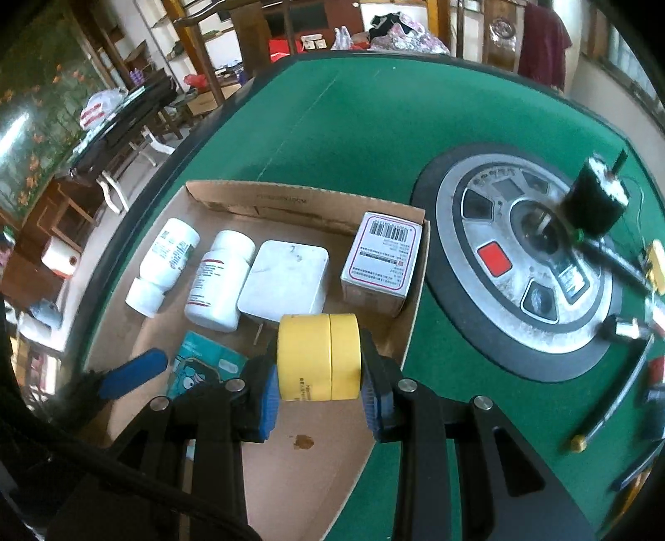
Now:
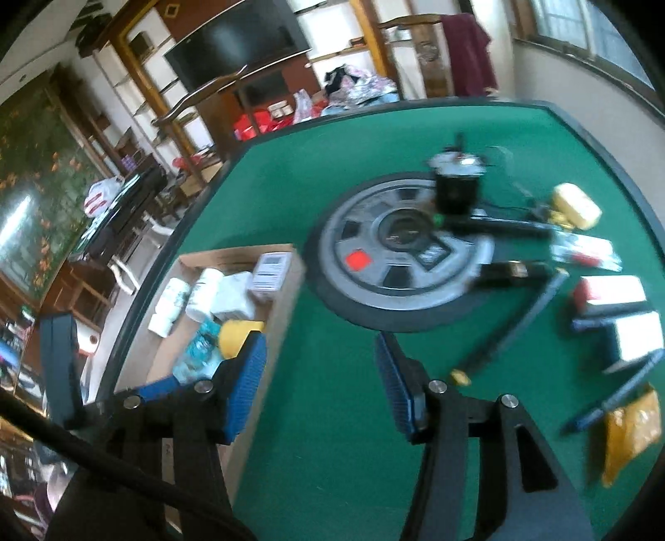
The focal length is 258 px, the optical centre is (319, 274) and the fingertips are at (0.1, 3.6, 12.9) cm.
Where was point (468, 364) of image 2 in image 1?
[586, 428]
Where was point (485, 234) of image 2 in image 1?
[608, 271]
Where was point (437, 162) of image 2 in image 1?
[594, 169]
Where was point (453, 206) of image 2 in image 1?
[588, 223]
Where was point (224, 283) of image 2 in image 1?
[268, 254]
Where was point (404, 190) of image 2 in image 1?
[529, 175]
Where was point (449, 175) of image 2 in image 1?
[606, 191]
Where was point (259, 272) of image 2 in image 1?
[362, 249]
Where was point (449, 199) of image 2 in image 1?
[594, 216]
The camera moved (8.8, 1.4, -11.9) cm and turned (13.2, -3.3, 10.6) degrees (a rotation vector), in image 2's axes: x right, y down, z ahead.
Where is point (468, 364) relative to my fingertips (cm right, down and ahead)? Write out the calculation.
In image 1: (586, 428)
Lens distortion: too large to triangulate
Depth by eye ≈ 15.7 cm
Right of the camera ≈ 10.9 cm
Down from the camera ≈ 6.5 cm
Offset = (right, down, depth) - fingertips = (10.9, 6.5, 15.7) - (0.1, 3.6, 12.9) = (10.8, 2.9, 2.8) cm
Would closing now pinch that exact spot? no
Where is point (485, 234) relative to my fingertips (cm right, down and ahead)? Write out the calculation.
In image 1: (608, 271)
Lens distortion: too large to triangulate
Depth by eye ≈ 22.0 cm
Right of the camera ≈ 16.8 cm
Down from the camera ≈ -4.0 cm
Offset = (right, down, depth) - fingertips = (16.8, -4.0, 22.0) - (0.1, 3.6, 12.9) = (16.7, -7.6, 9.1) cm
Would closing now pinch that exact spot? no
